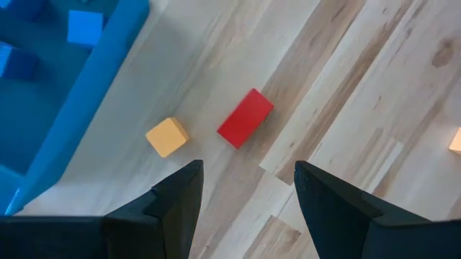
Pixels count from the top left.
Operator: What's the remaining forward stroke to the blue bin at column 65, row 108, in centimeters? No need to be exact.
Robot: 8 cm.
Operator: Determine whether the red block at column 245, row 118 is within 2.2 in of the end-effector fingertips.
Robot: Nope.
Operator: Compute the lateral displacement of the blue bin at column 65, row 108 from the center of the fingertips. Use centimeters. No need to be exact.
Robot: 14 cm left.
